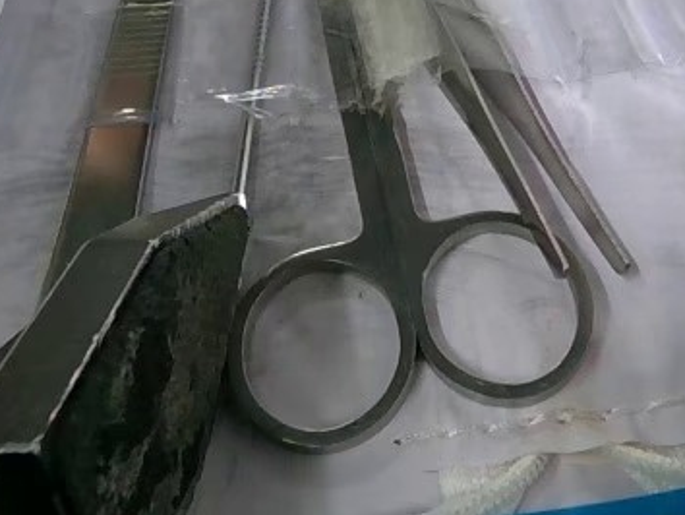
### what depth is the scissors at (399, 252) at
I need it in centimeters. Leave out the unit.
10.4

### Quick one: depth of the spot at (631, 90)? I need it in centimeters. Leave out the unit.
11.3

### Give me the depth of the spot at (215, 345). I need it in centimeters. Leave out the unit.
9.1

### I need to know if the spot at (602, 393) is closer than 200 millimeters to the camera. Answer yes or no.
Yes

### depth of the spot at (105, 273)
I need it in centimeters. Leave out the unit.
7.3

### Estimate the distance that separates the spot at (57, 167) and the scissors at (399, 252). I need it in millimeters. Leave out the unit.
57

